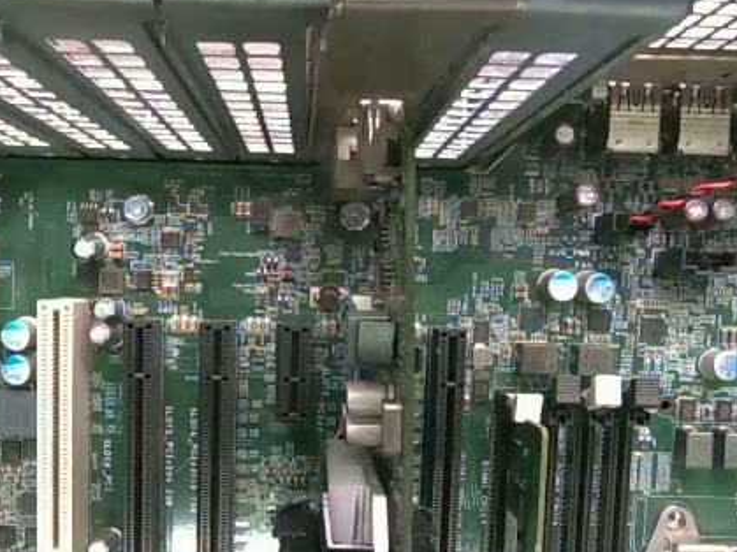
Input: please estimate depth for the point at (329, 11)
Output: ~8.7 cm.
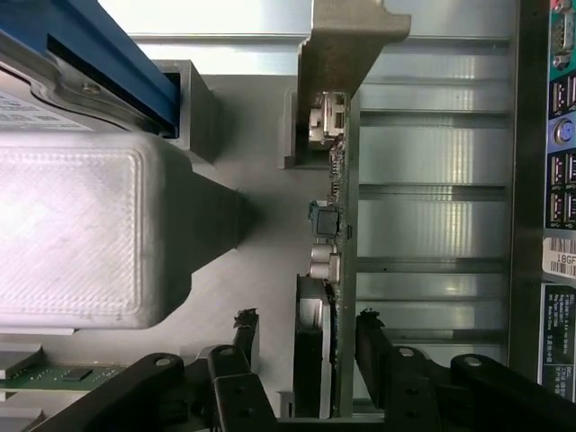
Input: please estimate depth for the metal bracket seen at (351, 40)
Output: ~7.2 cm.
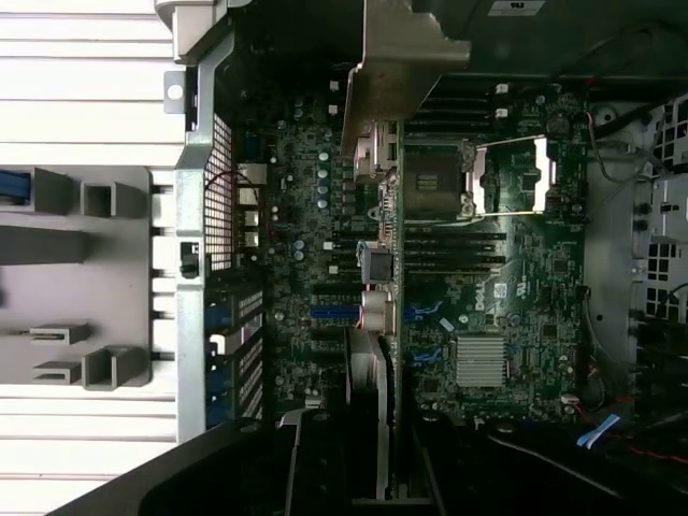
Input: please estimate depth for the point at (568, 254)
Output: ~37.9 cm.
